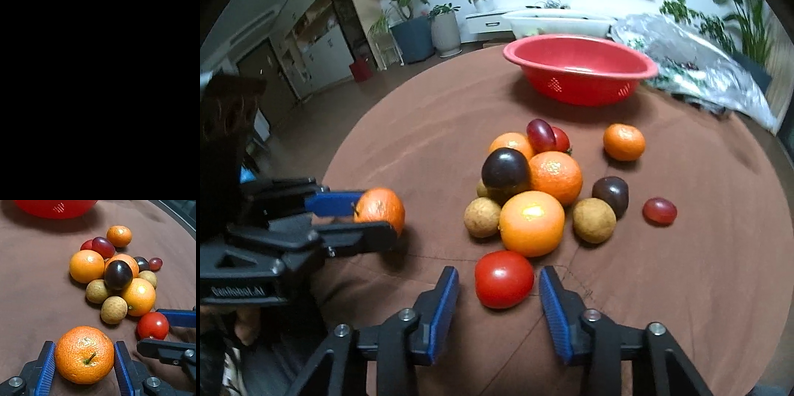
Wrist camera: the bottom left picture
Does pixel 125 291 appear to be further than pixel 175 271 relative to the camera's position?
No

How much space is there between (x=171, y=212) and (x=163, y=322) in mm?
2329

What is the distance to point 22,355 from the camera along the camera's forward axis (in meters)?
0.137

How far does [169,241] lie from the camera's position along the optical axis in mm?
352

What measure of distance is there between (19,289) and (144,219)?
1.071ft

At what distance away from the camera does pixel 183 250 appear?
1.142ft

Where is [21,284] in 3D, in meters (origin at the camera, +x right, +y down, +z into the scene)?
(-0.079, -0.015, 0.178)

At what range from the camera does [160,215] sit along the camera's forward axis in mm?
438

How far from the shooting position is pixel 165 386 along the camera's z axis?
7.4cm

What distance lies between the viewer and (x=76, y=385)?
136 mm

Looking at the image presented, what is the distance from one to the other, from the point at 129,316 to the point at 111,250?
75mm

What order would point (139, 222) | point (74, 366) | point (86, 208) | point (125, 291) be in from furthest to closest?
1. point (139, 222)
2. point (86, 208)
3. point (125, 291)
4. point (74, 366)

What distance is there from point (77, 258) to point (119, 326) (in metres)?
0.081

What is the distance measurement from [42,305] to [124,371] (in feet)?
0.363

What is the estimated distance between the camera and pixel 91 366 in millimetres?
102

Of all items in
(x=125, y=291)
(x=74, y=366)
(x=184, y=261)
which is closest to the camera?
(x=74, y=366)

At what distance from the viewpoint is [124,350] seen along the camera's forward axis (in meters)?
0.108

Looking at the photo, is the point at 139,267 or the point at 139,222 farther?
the point at 139,222

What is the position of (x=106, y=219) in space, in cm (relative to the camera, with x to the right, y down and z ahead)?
(1.6, -14.5, 31.9)

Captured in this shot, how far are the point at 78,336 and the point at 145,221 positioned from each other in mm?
349

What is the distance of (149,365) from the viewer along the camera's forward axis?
16.7cm

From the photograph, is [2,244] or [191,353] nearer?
[191,353]

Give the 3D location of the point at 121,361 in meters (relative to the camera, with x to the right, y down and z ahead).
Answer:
(0.013, 0.035, 0.098)
